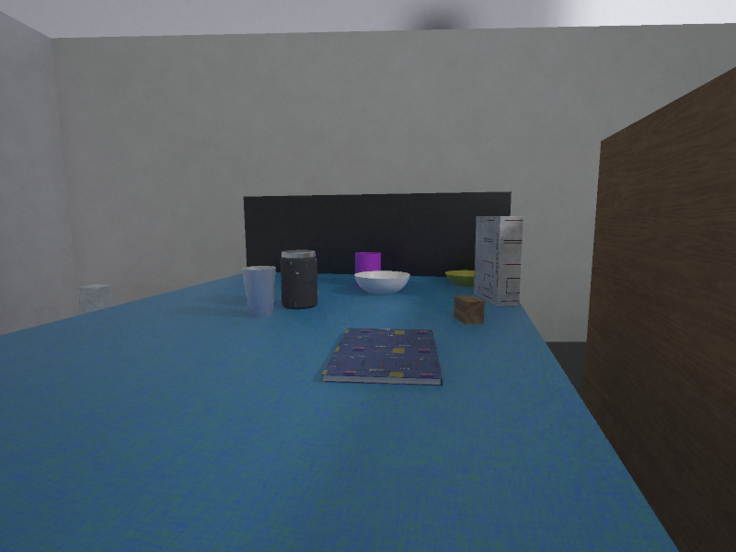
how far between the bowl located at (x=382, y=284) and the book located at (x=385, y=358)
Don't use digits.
Five hundred twenty-two millimetres.
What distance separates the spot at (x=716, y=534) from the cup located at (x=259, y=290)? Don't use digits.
Nine hundred forty-three millimetres.
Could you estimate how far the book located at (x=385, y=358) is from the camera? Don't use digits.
Six hundred twenty millimetres.
